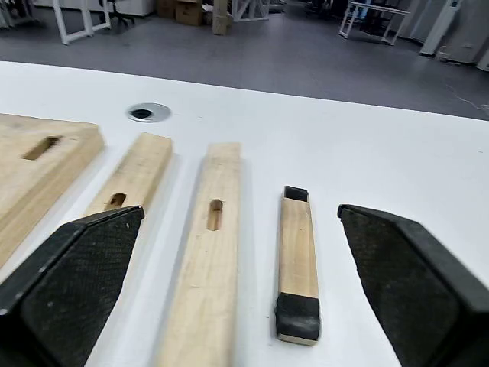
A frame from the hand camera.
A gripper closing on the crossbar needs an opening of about 26 millimetres.
